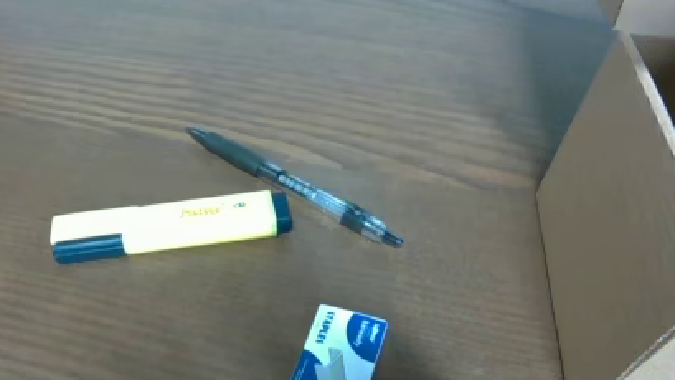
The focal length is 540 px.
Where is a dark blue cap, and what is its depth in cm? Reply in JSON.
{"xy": [94, 248], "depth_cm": 25.6}
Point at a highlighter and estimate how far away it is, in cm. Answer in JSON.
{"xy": [131, 230], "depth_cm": 25.9}
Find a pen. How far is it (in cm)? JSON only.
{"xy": [354, 217], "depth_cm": 27.9}
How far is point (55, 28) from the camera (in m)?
0.398
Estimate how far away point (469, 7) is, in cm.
43.4
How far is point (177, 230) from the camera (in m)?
0.262
